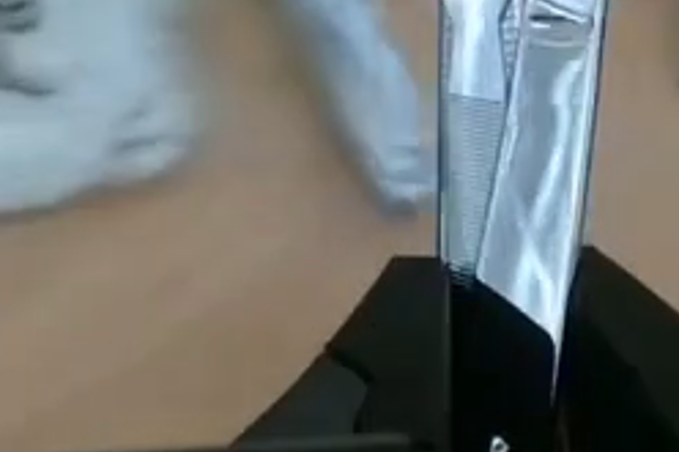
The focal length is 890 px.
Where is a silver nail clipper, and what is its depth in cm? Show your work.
Location: (518, 91)
Edges: (438, 245), (577, 255)
Apparent size = √((577 - 438)² + (255 - 245)²) = 139 px
True size ≈ 1.4 cm
Depth = focal length · true size / apparent size = 890 · 1.4 / 139 = 9.0 cm
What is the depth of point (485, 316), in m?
0.086
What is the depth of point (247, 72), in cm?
18.0
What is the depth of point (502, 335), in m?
0.086
